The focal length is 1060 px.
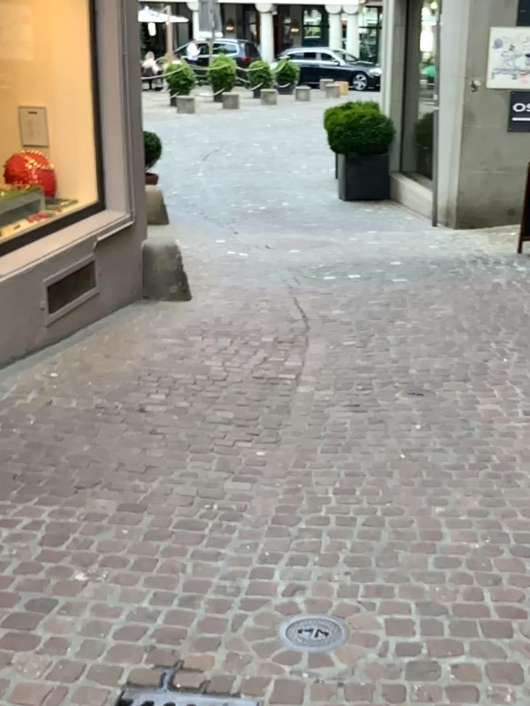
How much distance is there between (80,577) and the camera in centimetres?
336

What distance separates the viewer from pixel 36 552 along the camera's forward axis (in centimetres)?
353

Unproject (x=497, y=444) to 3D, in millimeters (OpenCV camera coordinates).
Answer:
(1020, 398, 4601)

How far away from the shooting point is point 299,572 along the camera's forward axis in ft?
11.2

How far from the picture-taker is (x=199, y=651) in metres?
2.95

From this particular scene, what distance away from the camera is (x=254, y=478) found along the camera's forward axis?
4.24m

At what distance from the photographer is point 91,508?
3914 mm

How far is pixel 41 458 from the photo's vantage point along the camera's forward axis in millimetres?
4427

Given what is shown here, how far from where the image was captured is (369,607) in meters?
3.16

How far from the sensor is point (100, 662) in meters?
2.89
